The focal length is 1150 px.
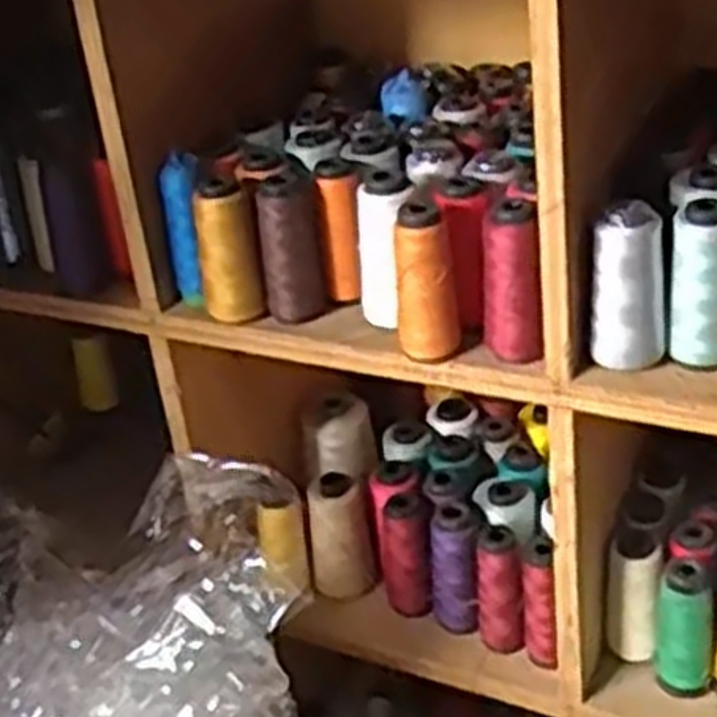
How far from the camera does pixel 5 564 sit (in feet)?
3.423

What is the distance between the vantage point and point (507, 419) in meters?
1.101

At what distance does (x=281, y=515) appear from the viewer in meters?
1.027

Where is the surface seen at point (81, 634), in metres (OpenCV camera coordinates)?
(-0.209, 0.206, 0.888)

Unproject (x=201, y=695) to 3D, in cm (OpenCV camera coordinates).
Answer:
(-11.4, 24.3, 86.0)

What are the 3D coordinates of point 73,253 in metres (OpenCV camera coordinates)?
(-0.242, -0.089, 0.974)

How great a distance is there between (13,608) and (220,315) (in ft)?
1.057

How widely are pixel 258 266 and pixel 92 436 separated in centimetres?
52.1

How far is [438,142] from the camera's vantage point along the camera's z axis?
0.891 meters

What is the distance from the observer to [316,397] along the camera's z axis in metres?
1.152

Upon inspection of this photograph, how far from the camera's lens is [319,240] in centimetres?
86.7

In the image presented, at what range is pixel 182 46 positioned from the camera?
0.882 metres

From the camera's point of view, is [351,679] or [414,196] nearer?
[414,196]

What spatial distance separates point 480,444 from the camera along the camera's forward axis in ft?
3.549

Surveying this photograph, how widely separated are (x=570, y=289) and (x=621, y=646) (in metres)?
0.338

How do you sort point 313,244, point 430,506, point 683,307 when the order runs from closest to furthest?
point 683,307, point 313,244, point 430,506

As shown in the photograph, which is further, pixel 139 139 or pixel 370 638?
pixel 370 638

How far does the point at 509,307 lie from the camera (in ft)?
2.591

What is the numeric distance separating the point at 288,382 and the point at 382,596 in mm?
212

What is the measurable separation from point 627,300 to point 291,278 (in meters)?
0.256

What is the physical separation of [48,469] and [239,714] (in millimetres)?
494

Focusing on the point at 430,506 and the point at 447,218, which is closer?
the point at 447,218

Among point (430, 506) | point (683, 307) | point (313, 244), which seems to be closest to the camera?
point (683, 307)
